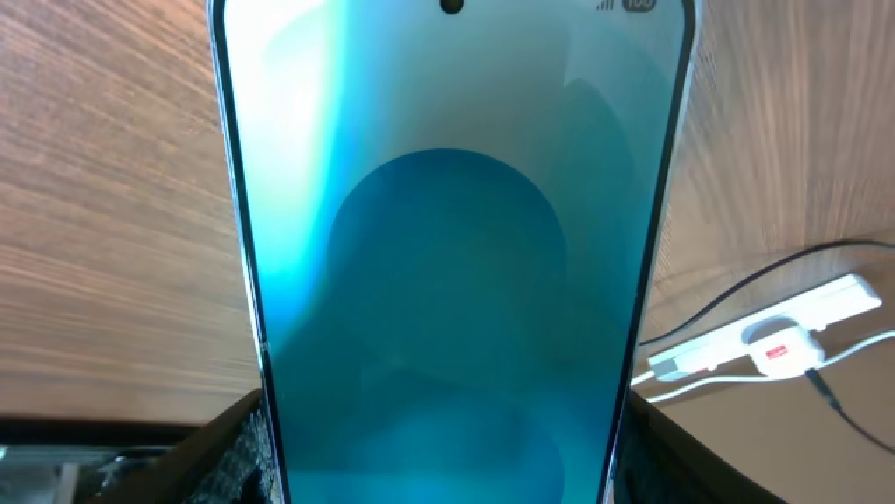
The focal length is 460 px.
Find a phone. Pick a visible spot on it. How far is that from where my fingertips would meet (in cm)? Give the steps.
Where the fingertips would meet: at (444, 414), depth: about 9.5 cm
Phone: at (452, 126), depth: about 6.9 cm
Forward = object depth - fingertip depth = 6.9 - 9.5 = -2.6 cm
Right of the fingertips: about 0.1 cm
Down from the fingertips: about -5.3 cm
Straight-line distance = sqrt(forward^2 + right^2 + down^2) = sqrt((-2.6)^2 + 0.1^2 + (-5.3)^2) = 5.9 cm
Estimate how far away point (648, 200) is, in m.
0.073
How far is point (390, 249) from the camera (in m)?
0.076
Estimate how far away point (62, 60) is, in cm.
12.0
